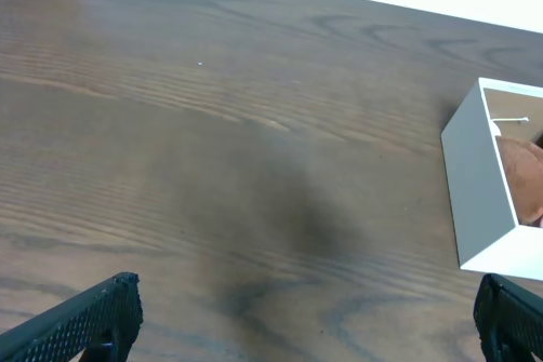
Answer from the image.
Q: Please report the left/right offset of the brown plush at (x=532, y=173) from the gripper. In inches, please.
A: 9 to the right
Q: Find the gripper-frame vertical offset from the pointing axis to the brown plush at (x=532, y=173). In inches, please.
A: 3 down
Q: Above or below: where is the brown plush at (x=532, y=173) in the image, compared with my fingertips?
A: above
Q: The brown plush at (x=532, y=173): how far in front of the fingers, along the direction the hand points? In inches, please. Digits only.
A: 9
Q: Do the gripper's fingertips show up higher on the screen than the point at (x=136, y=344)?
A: yes
